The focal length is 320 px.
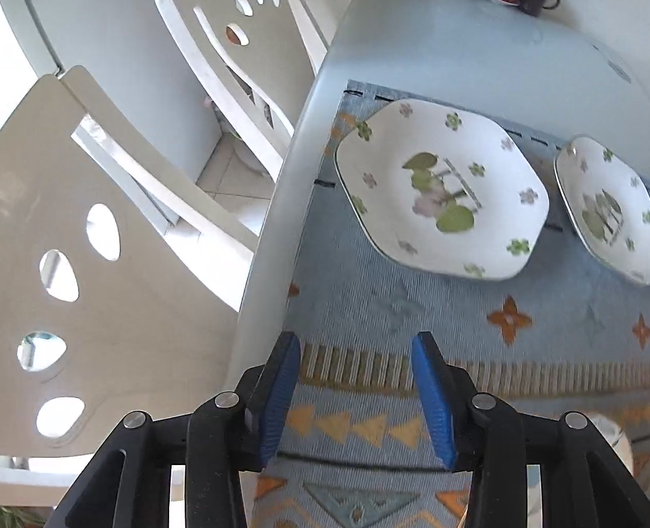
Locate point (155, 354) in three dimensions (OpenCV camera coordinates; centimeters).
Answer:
(-17.5, 9.2, 28.6)

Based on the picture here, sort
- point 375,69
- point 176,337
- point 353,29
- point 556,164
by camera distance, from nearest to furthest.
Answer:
point 556,164, point 176,337, point 375,69, point 353,29

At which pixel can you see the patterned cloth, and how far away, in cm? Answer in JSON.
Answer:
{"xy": [408, 306], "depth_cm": 23.9}

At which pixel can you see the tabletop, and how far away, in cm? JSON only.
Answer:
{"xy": [460, 47], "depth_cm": 37.9}

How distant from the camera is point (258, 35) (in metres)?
0.40

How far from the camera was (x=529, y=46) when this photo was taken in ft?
1.33

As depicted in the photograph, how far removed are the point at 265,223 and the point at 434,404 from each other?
217 mm

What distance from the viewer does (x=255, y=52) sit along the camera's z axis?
0.40 m

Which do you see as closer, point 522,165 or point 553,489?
point 553,489

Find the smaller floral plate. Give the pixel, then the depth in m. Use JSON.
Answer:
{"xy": [608, 210], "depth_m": 0.260}

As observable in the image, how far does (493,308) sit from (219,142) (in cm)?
128.4

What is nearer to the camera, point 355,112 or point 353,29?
point 355,112

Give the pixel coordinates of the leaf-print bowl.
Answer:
(611, 437)

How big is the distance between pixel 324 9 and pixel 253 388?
0.73 m

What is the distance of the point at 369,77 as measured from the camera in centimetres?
33.9

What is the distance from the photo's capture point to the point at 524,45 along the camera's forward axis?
1.326 feet

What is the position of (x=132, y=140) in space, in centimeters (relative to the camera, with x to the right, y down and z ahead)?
(-18.3, -11.3, 24.5)

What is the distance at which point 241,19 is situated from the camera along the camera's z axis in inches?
13.98

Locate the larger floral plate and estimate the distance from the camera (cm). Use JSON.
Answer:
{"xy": [439, 192], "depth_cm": 27.0}

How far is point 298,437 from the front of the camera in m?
0.20

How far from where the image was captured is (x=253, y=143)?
0.44m

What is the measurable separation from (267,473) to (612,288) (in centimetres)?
37.0
